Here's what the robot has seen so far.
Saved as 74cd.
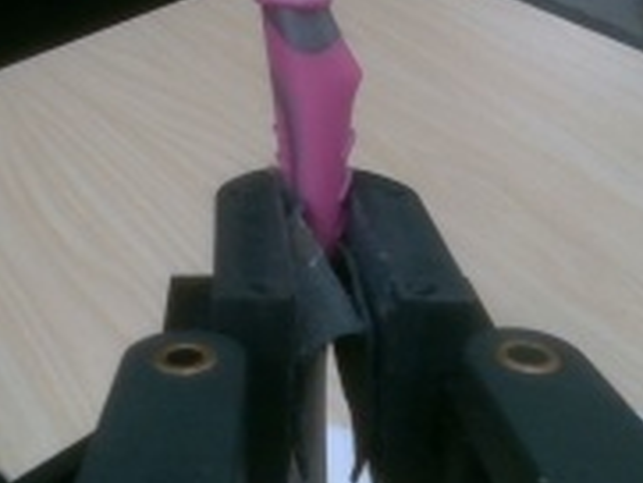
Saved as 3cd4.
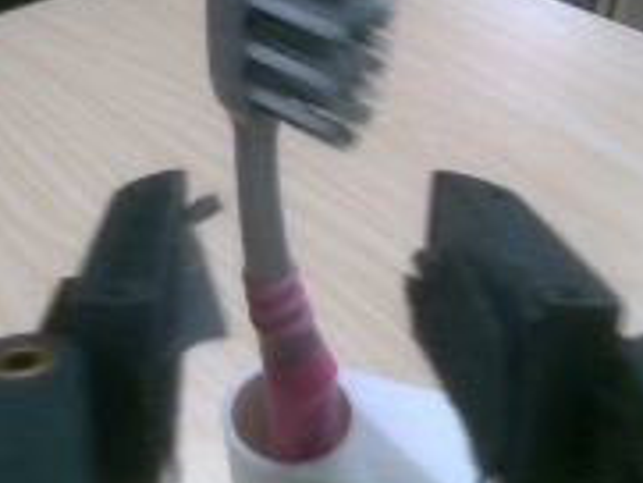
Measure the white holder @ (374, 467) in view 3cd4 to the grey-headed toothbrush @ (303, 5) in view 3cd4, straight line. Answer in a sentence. The distance is about 7.4 cm.
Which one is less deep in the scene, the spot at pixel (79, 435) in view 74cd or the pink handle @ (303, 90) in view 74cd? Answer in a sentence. The pink handle @ (303, 90) in view 74cd is in front.
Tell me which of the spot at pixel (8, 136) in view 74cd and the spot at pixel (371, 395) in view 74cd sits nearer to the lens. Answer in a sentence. The spot at pixel (371, 395) in view 74cd is nearer.
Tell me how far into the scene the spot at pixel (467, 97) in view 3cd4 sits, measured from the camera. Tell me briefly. Roughly 38.5 cm.
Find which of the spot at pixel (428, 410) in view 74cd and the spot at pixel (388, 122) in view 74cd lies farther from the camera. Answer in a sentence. It would be the spot at pixel (388, 122) in view 74cd.
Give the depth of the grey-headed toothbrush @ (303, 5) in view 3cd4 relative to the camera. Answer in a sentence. The depth is 7.8 cm.
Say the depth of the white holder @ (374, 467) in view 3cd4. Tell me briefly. Estimated at 12.2 cm.
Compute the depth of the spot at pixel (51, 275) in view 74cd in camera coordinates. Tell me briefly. About 34.6 cm.
